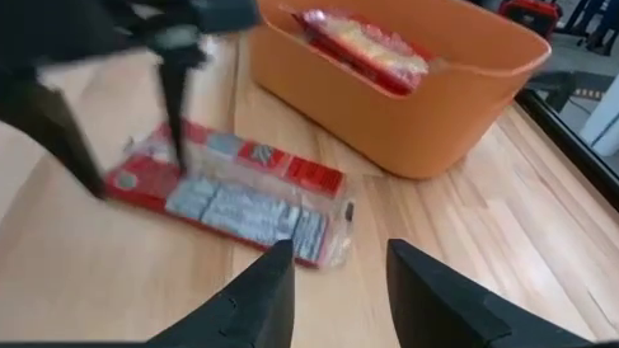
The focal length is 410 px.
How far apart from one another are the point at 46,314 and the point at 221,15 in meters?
0.186

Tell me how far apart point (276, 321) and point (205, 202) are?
22.5cm

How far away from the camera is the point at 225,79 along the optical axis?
0.446m

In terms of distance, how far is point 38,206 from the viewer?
265 mm

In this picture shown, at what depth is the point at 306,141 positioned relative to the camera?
388mm

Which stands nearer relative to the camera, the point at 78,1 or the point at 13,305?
the point at 78,1

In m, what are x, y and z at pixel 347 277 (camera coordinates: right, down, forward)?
(0.026, 0.070, 0.276)

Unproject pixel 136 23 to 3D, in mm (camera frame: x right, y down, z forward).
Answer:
(-88, -77, 210)

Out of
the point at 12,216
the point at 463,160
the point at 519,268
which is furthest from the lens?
the point at 463,160

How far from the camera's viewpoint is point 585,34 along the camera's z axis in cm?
392.8

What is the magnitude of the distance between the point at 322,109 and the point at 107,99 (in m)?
0.195

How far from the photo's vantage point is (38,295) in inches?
8.64

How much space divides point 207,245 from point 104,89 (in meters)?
0.208

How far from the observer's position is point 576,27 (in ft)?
12.730

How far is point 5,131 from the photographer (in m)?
0.310

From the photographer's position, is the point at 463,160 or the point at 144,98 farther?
the point at 463,160

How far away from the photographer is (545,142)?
1.641 ft
